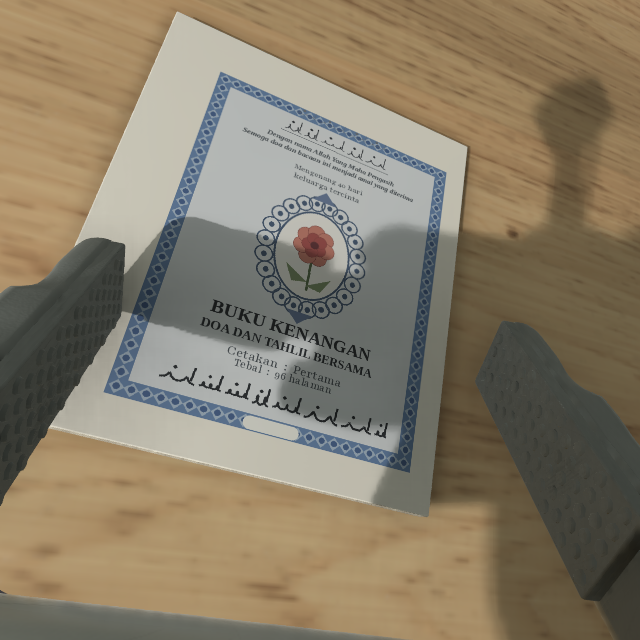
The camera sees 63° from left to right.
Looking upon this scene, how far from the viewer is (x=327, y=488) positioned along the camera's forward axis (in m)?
0.156

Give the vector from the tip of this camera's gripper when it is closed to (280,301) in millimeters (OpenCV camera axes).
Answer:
(-11, -5, 23)

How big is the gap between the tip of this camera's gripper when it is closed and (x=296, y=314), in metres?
0.024

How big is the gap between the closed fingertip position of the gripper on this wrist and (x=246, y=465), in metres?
0.046

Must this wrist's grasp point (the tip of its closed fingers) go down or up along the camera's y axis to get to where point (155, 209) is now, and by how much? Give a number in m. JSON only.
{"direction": "up", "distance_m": 0.034}

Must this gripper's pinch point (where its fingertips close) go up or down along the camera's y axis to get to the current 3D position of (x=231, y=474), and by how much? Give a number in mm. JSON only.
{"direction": "down", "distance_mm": 46}

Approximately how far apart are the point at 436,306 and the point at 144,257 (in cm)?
10.2

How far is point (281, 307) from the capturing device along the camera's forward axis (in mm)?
169

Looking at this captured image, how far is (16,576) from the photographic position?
0.128 m

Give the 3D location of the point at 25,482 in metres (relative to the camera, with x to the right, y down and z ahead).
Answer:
(-0.075, 0.042, 0.134)

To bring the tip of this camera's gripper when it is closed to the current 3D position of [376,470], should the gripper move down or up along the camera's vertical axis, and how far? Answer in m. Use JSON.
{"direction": "down", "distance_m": 0.047}

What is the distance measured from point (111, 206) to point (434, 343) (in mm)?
115

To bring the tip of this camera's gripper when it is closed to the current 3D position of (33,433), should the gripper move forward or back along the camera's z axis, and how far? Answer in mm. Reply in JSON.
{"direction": "back", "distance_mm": 52}

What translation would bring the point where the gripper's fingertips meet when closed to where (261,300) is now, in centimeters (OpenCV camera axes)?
(-1.7, -0.6, 2.1)

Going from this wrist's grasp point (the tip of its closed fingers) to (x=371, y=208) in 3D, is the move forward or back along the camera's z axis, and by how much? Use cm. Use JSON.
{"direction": "forward", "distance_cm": 4.8}

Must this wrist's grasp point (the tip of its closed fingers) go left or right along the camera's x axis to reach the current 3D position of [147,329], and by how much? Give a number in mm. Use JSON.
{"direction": "left", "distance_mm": 48}

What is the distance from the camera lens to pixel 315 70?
0.698ft

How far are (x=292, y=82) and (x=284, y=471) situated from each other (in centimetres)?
14.2

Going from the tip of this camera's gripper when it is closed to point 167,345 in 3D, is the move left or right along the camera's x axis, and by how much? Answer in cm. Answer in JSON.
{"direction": "left", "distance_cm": 4.2}

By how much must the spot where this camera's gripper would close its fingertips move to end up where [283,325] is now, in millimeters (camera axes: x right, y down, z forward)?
(-10, 2, 21)
